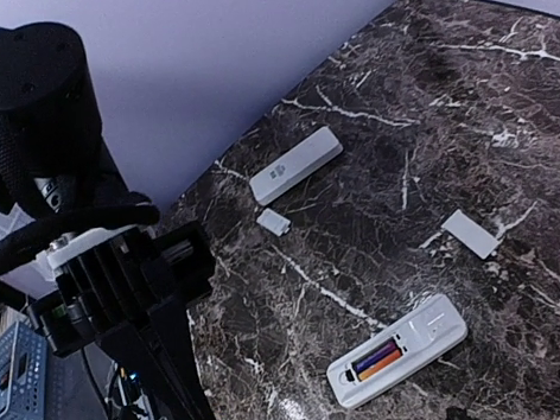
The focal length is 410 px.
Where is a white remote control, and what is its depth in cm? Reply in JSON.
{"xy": [315, 151], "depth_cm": 54.1}
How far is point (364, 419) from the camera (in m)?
0.336
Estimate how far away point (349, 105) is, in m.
0.580
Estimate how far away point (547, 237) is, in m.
0.321
